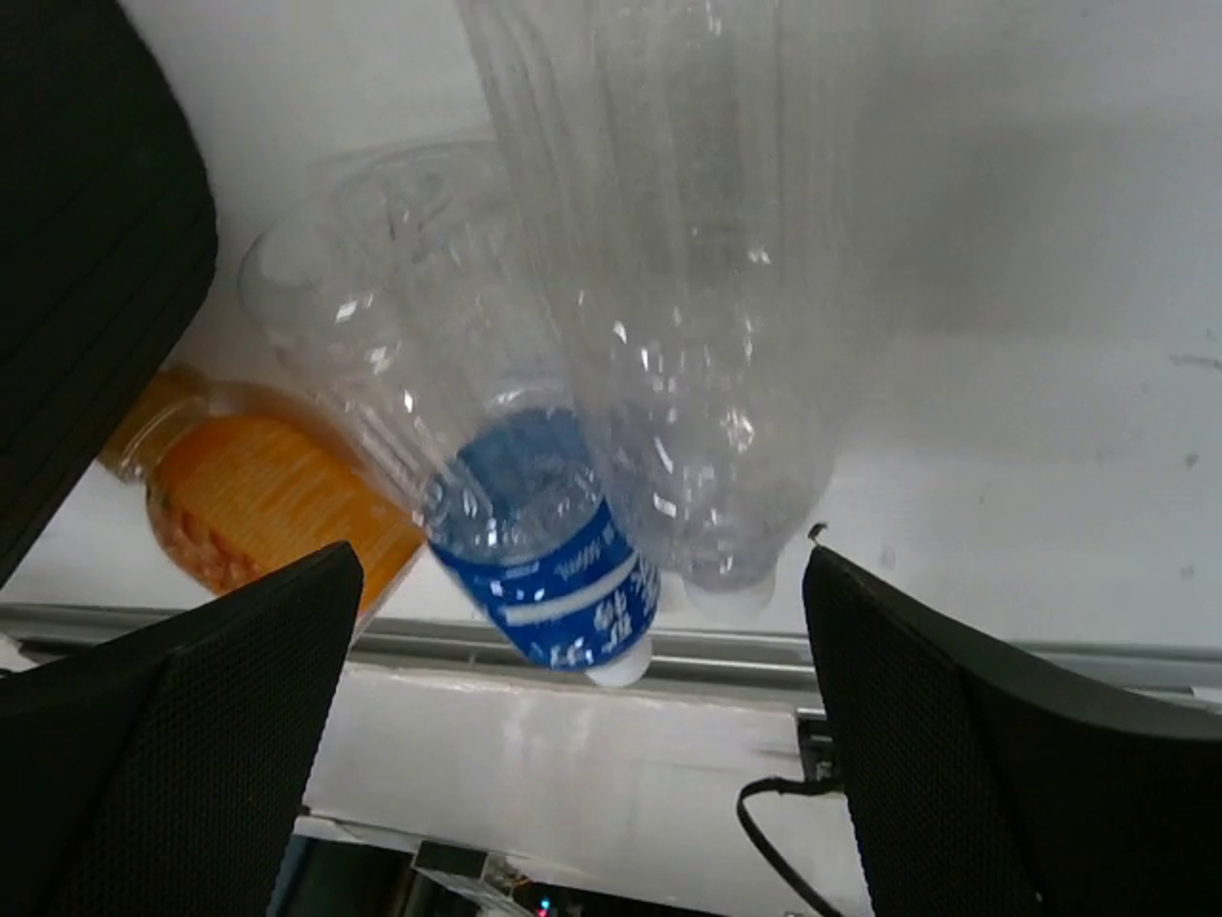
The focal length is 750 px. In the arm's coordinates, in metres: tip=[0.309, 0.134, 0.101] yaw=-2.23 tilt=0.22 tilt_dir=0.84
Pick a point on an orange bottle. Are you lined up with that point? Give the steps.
Orange bottle: at (251, 497)
Spot straight below the gripper: (659, 296)
Offset right in the picture ≈ -0.129 m
Offset up in the picture ≈ -0.076 m
Picture right, in the arm's axes = (cos(yaw), sin(yaw)) = (cos(-2.23), sin(-2.23)) = (-0.612, -0.790)
Picture up, in the arm's axes = (-sin(yaw), cos(yaw)) = (0.790, -0.612)
Move = offset right * picture right + offset up * picture up = -0.129 * (-0.612, -0.790) + (-0.076) * (0.790, -0.612) = (0.019, 0.148) m
Goal = tip + move = (0.309, 0.134) + (0.019, 0.148) = (0.328, 0.282) m
Length of the move = sqrt(0.019^2 + 0.148^2) = 0.149 m
Lined up (within 0.02 m)? 0.149 >= 0.02, so no
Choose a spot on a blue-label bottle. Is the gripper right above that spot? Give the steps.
Blue-label bottle: at (545, 545)
Spot straight below the gripper: (659, 296)
Offset right in the picture ≈ -0.021 m
Offset up in the picture ≈ -0.055 m
Picture right, in the arm's axes = (cos(yaw), sin(yaw)) = (cos(-2.23), sin(-2.23)) = (-0.612, -0.790)
Picture up, in the arm's axes = (-sin(yaw), cos(yaw)) = (0.790, -0.612)
Move = offset right * picture right + offset up * picture up = -0.021 * (-0.612, -0.790) + (-0.055) * (0.790, -0.612) = (-0.031, 0.050) m
Goal = tip + move = (0.309, 0.134) + (-0.031, 0.050) = (0.278, 0.184) m
Length of the move = sqrt((-0.031)^2 + 0.050^2) = 0.059 m
Lined up (within 0.02 m)? 0.059 >= 0.02, so no
